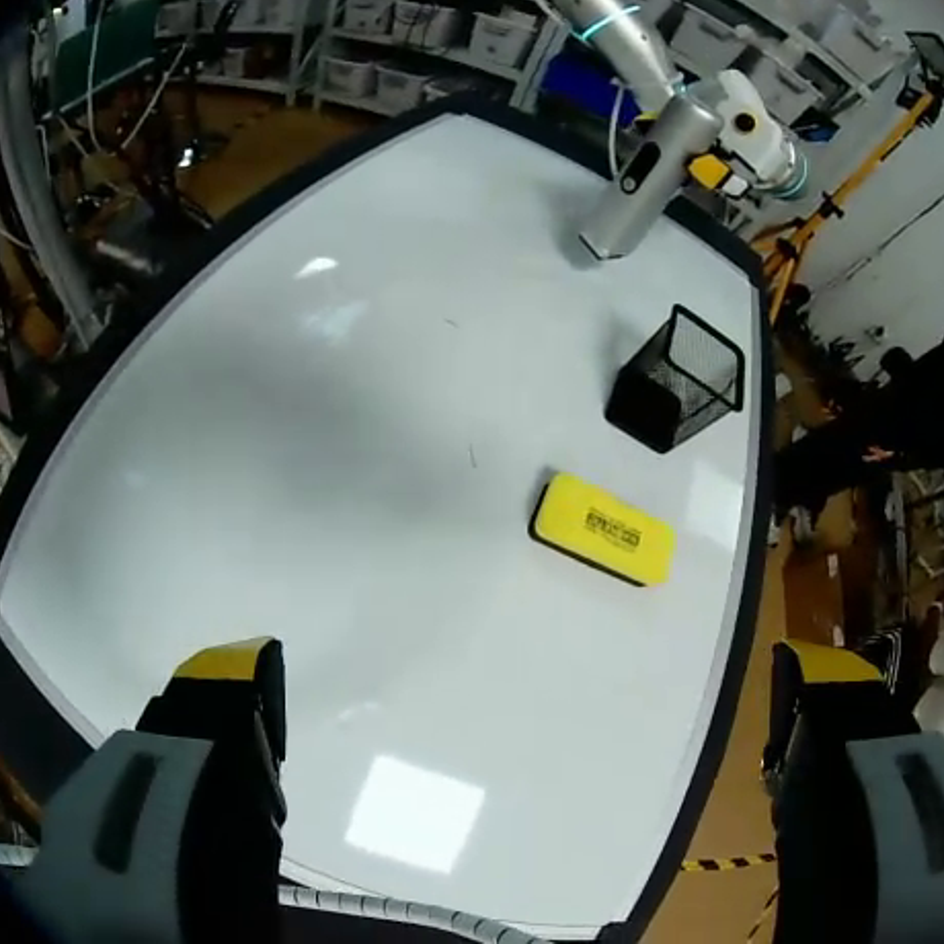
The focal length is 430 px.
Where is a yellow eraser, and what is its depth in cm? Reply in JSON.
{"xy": [583, 522], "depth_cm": 30.0}
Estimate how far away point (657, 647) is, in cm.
31.1
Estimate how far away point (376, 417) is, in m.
0.304
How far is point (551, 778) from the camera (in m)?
0.243
